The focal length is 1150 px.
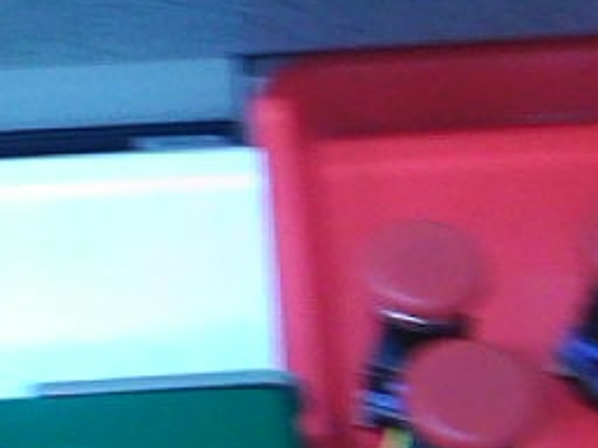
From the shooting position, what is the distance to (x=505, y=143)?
0.499 metres

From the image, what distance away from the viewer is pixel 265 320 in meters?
0.438

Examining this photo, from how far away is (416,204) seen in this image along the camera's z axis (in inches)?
18.73

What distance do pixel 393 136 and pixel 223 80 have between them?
0.254 ft

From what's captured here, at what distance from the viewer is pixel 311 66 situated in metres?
0.480

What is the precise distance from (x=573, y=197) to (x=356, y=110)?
0.095 m

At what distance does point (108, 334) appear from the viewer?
0.434m

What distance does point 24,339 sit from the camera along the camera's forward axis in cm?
43.2

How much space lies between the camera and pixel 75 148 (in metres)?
0.509

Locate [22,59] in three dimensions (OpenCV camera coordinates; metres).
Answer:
(-0.110, -0.065, 0.450)

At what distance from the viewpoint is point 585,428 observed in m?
0.402

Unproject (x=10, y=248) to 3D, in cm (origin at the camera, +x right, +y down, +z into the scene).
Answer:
(-11.8, 1.0, 46.4)

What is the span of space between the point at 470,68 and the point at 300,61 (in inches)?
2.74

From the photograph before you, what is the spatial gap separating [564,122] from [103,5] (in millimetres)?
203

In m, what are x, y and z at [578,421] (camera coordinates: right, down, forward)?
(0.095, 0.068, 0.404)

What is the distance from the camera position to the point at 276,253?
1.377 ft

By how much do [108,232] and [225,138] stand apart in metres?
0.073

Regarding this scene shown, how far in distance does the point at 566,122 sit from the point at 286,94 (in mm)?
121
